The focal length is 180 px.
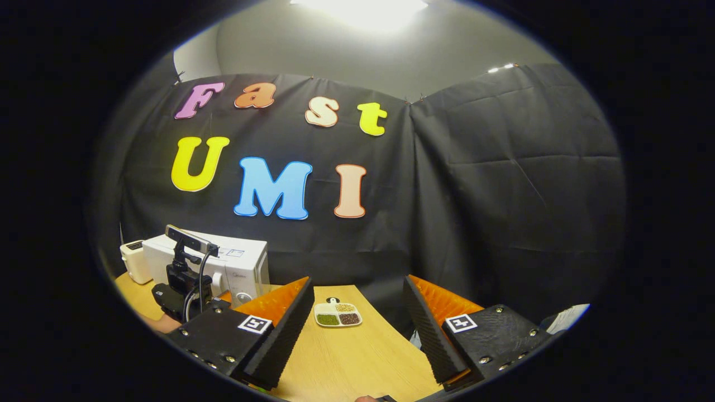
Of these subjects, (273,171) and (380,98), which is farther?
(380,98)

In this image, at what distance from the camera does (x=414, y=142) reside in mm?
998

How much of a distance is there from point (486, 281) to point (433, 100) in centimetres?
120.4

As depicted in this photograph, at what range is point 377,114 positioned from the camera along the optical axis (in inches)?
38.74

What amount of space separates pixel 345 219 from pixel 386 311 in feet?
2.028

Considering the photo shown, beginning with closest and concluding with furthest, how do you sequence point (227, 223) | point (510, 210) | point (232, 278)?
1. point (232, 278)
2. point (510, 210)
3. point (227, 223)

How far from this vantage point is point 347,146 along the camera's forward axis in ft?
2.951

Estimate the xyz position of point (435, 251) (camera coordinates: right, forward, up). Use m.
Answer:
(0.368, 0.786, -0.257)

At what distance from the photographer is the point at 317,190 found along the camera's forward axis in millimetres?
823

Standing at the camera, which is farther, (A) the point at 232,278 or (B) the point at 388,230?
(B) the point at 388,230

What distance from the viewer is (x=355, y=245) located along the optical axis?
0.862 m

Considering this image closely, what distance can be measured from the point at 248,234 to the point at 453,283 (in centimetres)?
98.5

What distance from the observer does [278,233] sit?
74.1 centimetres

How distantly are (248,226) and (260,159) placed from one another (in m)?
0.349

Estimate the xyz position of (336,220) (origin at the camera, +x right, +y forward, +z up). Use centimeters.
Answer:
(-10.6, 84.4, -8.7)

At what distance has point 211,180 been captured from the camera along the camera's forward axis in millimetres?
619

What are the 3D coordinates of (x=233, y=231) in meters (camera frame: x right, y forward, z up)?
(-0.560, 0.657, -0.136)

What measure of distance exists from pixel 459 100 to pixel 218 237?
143.2cm

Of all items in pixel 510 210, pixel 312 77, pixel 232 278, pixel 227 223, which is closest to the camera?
pixel 232 278

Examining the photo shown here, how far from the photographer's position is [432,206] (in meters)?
0.845

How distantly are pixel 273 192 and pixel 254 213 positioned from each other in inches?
5.51

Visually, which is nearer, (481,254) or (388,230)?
(481,254)

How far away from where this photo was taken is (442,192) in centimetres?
83.9
